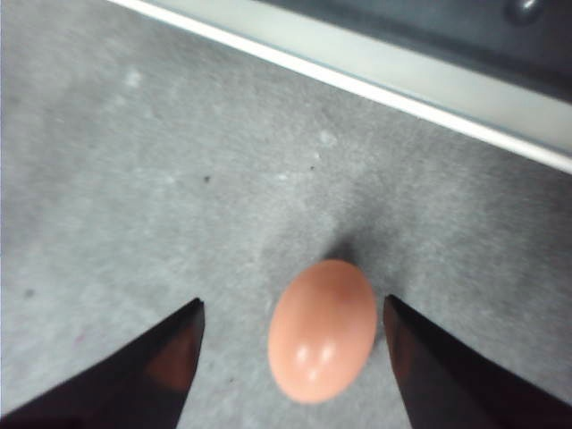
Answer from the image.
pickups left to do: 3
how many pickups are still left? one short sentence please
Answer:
there are 3 pickups left.
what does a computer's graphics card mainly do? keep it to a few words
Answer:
renders images for the screen
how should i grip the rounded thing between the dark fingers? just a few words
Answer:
gently, with a light squeeze
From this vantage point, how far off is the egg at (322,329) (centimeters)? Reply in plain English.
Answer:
Along the camera's viewing axis, the egg at (322,329) is 15.4 cm out.
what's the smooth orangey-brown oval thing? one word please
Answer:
egg
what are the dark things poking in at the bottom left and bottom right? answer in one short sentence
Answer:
they're the two fingers of the gripper.
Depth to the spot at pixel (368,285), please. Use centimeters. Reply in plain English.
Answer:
The spot at pixel (368,285) appears at a camera distance of 16.8 cm.
